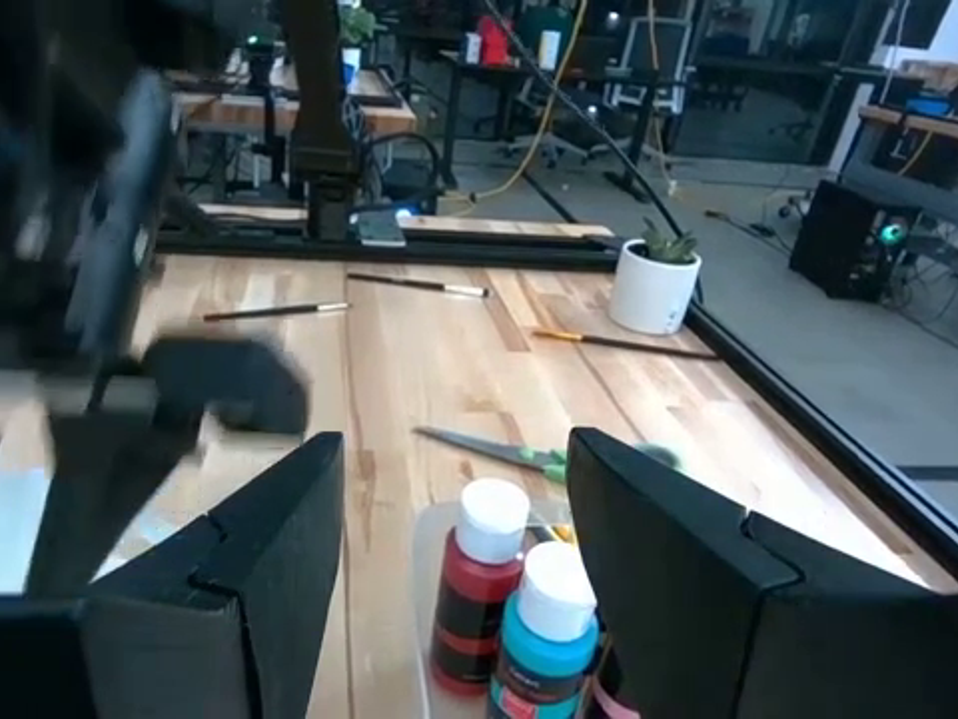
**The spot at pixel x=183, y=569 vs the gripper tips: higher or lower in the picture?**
lower

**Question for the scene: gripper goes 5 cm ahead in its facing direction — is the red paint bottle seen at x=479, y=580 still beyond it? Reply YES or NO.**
YES

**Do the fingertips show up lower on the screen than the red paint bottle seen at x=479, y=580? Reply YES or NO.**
NO

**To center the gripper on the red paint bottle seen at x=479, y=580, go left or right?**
right

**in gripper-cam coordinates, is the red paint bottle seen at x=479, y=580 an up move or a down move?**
down

